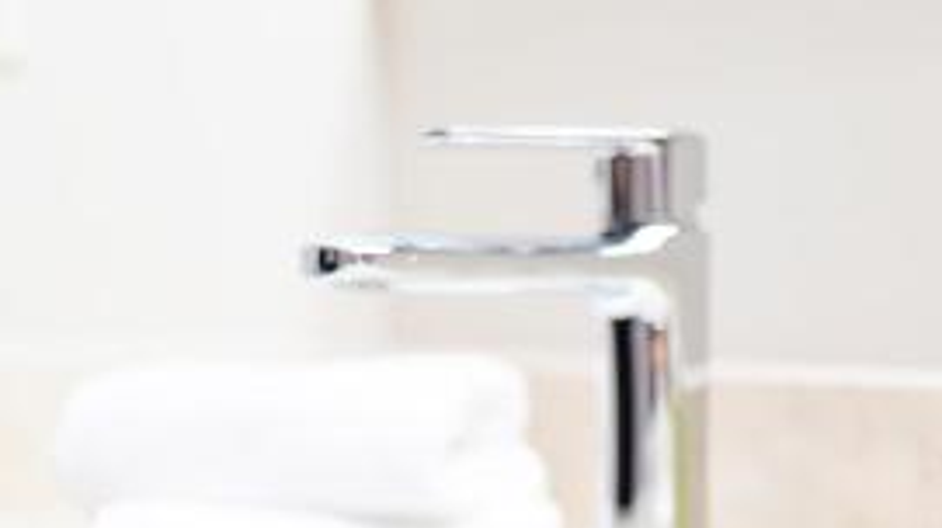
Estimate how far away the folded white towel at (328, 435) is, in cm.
150.7
